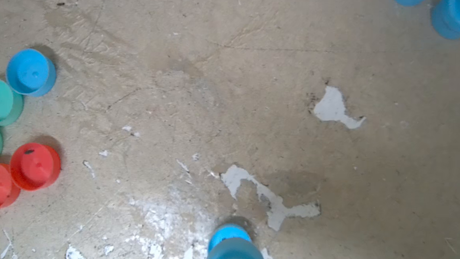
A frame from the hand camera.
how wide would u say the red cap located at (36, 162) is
3 centimetres
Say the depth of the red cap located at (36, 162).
16 centimetres
